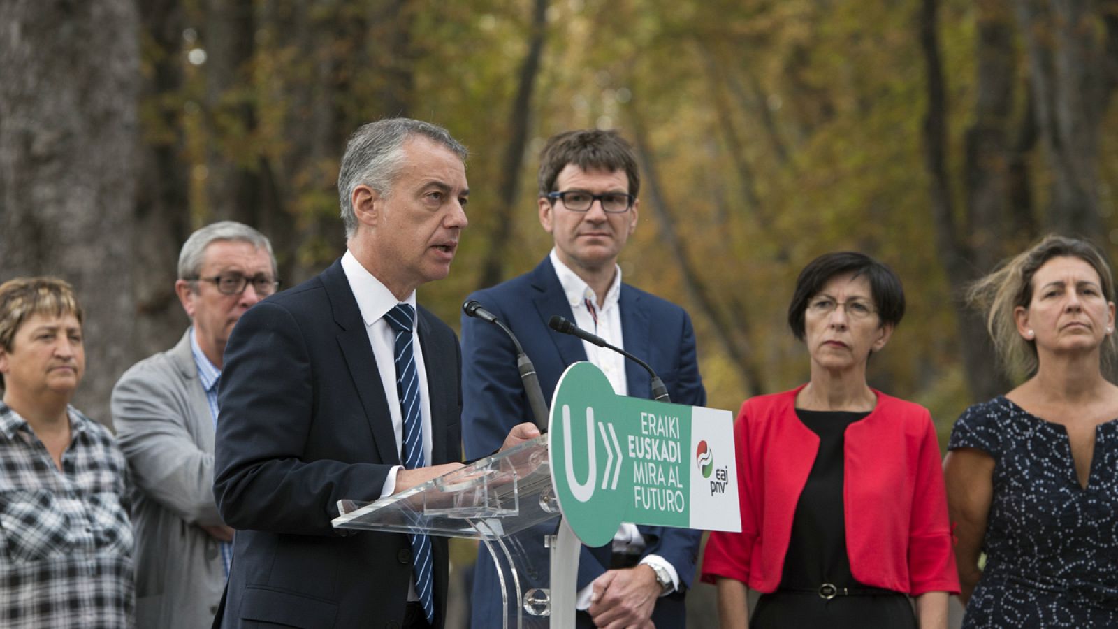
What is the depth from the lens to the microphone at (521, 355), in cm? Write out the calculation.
Edges: (468, 299), (548, 423)
Physical size parallel to the image plane ≈ 39.3 cm
Size in pixels = √((548 - 468)² + (423 - 299)²) = 148 px
Focal length ≈ 2560 px
Distance = focal length × physical size / size in pixels = 2560 × 39.3 / 148 = 679.8 cm
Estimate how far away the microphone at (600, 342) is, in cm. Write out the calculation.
Edges: (551, 317), (671, 402)
Physical size parallel to the image plane ≈ 40.0 cm
Size in pixels = √((671 - 551)² + (402 - 317)²) = 147 px
Distance = focal length × physical size / size in pixels = 2560 × 40.0 / 147 = 696.6 cm
